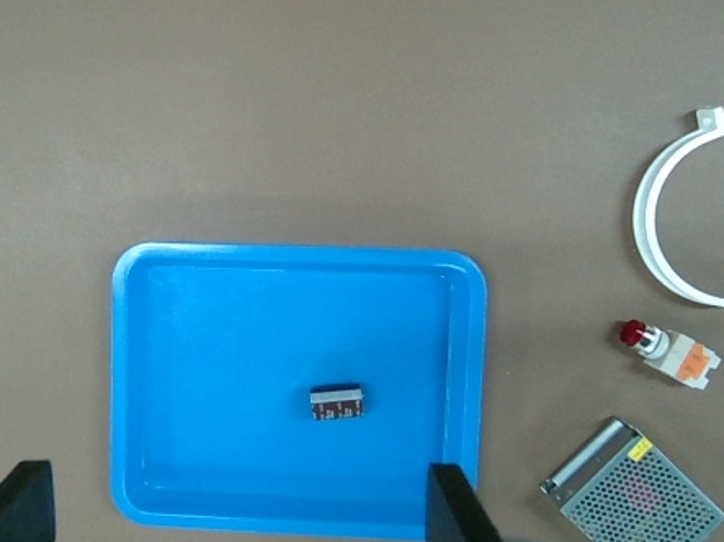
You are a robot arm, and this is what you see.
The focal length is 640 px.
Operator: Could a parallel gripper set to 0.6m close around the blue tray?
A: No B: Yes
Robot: B
